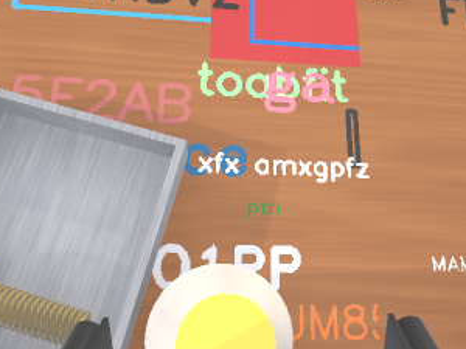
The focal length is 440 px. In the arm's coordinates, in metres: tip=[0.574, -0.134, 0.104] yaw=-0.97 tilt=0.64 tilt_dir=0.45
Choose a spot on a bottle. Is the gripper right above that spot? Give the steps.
Bottle: at (218, 340)
Where the gripper would land if it went straight down: (241, 338)
Error right in the image ≈ -0.008 m
Error up in the image ≈ -0.001 m
Image right, in the arm's axes = (cos(yaw), sin(yaw)) = (cos(-0.97), sin(-0.97)) = (0.565, -0.825)
Image up, in the arm's axes = (-sin(yaw), cos(yaw)) = (0.825, 0.565)
Move = error right · image right + error up · image up = -0.008 · (0.565, -0.825) + (-0.001) · (0.825, 0.565) = (-0.005, 0.006) m
New position = tip + move = (0.574, -0.134) + (-0.005, 0.006) = (0.569, -0.128) m
Distance to move = √((-0.005)² + 0.006²) = 0.008 m
Lined up (within 0.02 m)? 0.008 < 0.02, so yes
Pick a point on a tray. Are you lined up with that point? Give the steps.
Tray: at (34, 230)
Where the gripper would land if it went straight down: (241, 338)
Error right in the image ≈ -0.107 m
Error up in the image ≈ 0.054 m
Image right, in the arm's axes = (cos(yaw), sin(yaw)) = (cos(-0.97), sin(-0.97)) = (0.565, -0.825)
Image up, in the arm's axes = (-sin(yaw), cos(yaw)) = (0.825, 0.565)
Move = error right · image right + error up · image up = -0.107 · (0.565, -0.825) + 0.054 · (0.825, 0.565) = (-0.016, 0.119) m
New position = tip + move = (0.574, -0.134) + (-0.016, 0.119) = (0.558, -0.015) m
Distance to move = √((-0.016)² + 0.119²) = 0.120 m
Lined up (within 0.02 m)? 0.120 ≥ 0.02, so no
